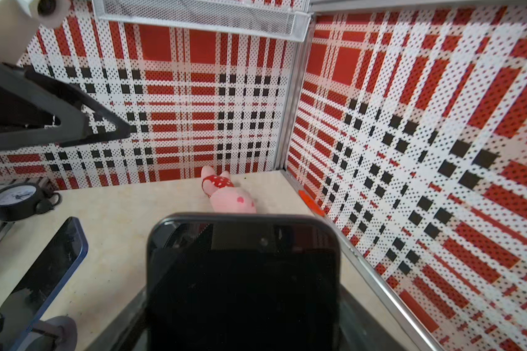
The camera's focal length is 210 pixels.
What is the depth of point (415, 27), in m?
0.348
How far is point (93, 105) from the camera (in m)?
0.234
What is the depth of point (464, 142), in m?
0.309
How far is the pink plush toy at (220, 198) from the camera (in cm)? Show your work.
Physical span ≈ 6.8 cm
Opposite edges: (212, 206), (234, 185)
Apparent span = √((234 - 212)² + (206 - 185)²) = 30 px
Depth = focal length · physical span / apparent span = 210 · 6.8 / 30 = 47.6 cm
